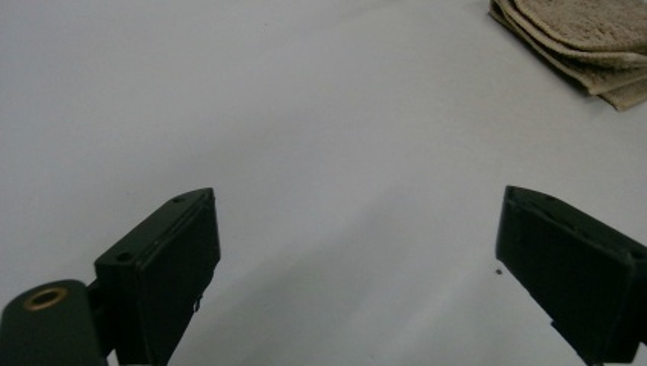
depth of point (354, 80) - 20.1 centimeters.
additional distance point (362, 57) beyond point (115, 87) - 3.7 centimeters.
point (321, 134) depth value - 17.3 centimeters.
straight-line distance point (286, 232) to point (321, 134) - 5.9 centimeters.
camera depth of point (220, 203) - 14.4 centimeters.
